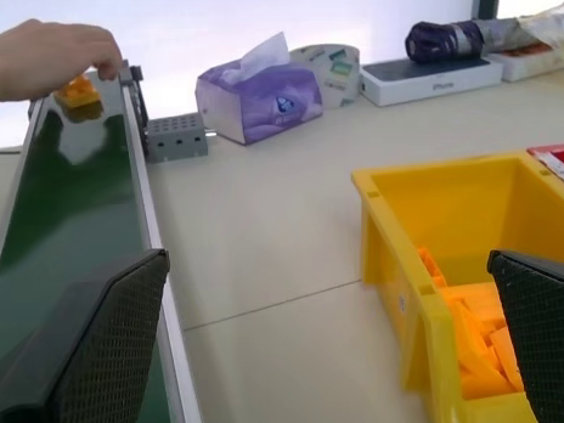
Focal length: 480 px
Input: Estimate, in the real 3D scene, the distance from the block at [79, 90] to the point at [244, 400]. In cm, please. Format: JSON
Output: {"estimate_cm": 37.9}
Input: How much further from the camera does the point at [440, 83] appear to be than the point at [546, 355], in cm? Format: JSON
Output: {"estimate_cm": 52.8}
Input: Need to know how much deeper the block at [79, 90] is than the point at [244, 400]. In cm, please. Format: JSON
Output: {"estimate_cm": 23.8}
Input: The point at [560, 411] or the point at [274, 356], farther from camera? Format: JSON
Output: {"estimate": "point at [274, 356]"}
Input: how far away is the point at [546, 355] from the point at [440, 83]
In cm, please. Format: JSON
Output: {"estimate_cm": 58.1}
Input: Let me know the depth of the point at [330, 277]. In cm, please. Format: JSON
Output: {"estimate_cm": 34.2}
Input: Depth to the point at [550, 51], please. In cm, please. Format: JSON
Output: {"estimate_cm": 63.6}
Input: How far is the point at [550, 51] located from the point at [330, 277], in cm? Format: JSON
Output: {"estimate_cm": 50.8}
